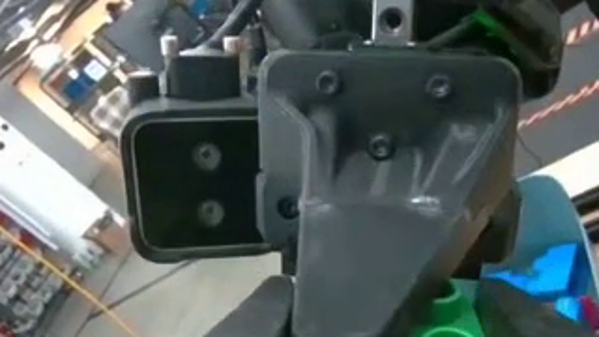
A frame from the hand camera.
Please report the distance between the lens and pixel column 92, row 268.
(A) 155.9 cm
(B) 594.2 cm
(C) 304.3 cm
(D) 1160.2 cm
B
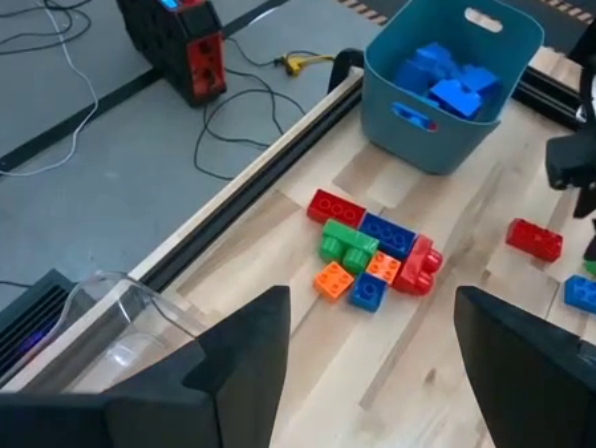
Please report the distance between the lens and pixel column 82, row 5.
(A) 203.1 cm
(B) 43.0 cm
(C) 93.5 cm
A
